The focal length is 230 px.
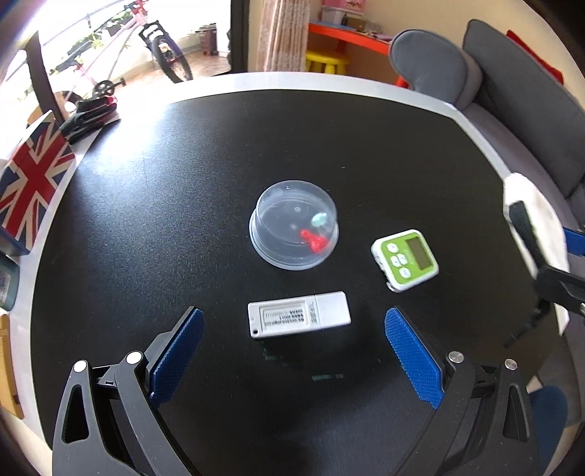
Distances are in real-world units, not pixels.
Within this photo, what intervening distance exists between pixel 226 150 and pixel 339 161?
0.11 meters

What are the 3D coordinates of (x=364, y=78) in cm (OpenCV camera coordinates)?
(45.3, -110.5, 109.6)

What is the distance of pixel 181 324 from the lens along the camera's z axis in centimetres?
9.1

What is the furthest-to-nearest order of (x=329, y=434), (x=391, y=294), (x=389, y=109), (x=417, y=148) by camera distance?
(x=389, y=109), (x=417, y=148), (x=391, y=294), (x=329, y=434)

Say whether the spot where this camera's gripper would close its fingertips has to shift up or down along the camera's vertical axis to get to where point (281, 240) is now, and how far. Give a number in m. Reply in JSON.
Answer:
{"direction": "up", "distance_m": 0.039}

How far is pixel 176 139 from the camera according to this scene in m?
0.20

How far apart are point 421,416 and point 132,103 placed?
542 millimetres

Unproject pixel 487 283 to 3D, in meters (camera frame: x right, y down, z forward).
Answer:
(0.179, 0.032, 0.150)

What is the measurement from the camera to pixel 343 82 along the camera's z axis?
0.30m

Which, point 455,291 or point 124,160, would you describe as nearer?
point 455,291

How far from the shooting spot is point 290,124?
21.9 centimetres

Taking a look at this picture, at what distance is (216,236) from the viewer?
0.15m

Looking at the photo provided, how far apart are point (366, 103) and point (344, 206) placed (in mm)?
216

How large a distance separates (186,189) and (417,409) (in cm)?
23.9

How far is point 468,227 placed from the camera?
177 mm

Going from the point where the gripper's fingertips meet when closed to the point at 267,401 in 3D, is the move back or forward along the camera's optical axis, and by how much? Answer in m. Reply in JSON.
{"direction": "back", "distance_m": 0.026}

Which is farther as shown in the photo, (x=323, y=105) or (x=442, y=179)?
(x=323, y=105)

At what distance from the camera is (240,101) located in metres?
0.24

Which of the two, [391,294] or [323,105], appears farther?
[323,105]

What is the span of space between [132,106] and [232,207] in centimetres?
32.1

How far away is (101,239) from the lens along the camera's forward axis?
0.452 feet

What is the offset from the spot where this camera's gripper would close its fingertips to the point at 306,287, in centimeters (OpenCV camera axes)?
(0.7, -1.1, 0.8)

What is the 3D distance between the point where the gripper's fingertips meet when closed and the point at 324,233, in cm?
4.8

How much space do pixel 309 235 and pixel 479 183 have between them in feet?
0.88

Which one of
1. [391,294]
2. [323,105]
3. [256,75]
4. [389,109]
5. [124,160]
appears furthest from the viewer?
[256,75]

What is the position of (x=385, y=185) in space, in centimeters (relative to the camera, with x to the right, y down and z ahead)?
(8.2, -5.7, 18.7)

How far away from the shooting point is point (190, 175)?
0.17 m
